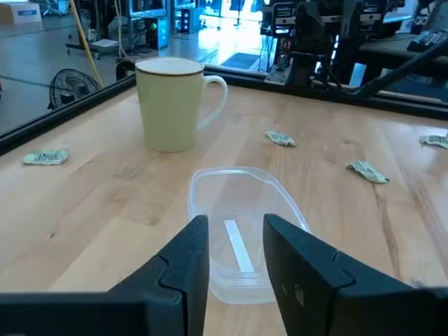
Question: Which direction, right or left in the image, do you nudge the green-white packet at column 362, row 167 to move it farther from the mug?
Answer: right

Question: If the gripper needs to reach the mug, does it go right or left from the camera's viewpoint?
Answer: left

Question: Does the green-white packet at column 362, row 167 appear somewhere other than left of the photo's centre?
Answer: yes

